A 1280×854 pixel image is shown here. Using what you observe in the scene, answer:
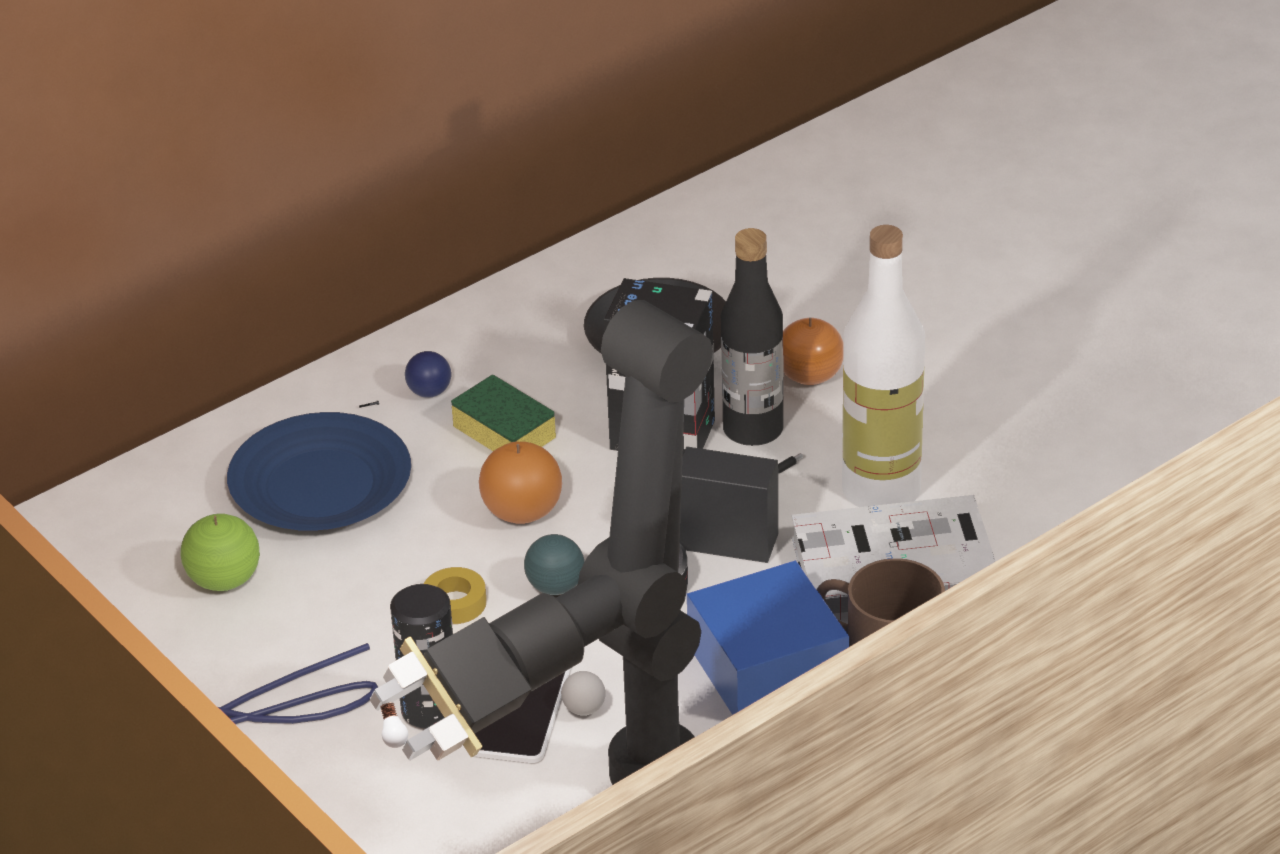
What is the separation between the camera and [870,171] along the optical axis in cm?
369.6

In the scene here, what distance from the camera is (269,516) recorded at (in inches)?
128.21

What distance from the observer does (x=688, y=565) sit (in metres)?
3.207

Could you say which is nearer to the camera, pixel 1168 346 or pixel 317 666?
pixel 317 666

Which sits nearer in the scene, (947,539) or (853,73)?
(947,539)

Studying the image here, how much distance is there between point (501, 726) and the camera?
3.035 metres

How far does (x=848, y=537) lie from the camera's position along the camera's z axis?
3186 millimetres

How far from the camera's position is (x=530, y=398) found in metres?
3.354

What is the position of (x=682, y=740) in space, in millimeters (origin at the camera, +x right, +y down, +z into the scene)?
(37, 274, 2976)

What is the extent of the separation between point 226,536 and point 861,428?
0.602 meters

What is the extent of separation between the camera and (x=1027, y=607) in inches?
101.97

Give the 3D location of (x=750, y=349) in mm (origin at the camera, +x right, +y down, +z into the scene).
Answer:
(106, -74, 3265)

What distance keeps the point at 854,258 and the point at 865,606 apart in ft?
1.925

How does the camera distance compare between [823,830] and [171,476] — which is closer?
[823,830]

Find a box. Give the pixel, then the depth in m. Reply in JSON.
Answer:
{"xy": [729, 504], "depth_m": 3.171}

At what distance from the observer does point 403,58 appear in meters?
3.489

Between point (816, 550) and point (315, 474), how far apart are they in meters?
0.508

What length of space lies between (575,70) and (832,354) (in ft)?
1.620
